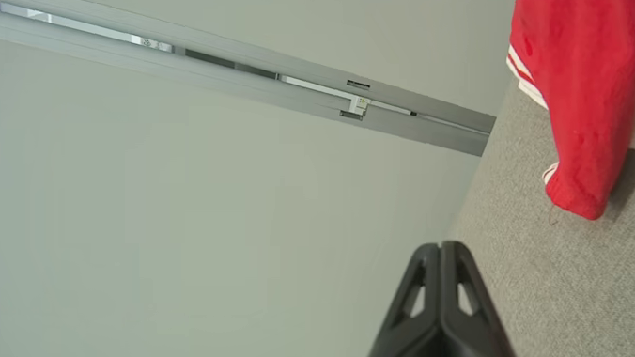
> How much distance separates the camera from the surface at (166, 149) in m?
0.55 meters from the camera.
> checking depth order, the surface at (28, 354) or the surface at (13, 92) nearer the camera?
Pretty sure it's the surface at (13, 92).
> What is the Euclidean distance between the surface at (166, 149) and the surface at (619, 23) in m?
Roughly 0.47 meters in a straight line.
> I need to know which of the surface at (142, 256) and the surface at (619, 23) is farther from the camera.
The surface at (142, 256) is more distant.
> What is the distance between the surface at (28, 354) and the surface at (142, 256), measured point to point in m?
My estimate is 0.24 meters.
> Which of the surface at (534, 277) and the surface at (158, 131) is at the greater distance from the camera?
My answer is the surface at (158, 131).
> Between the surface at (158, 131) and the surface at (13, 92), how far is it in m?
My estimate is 0.15 meters.
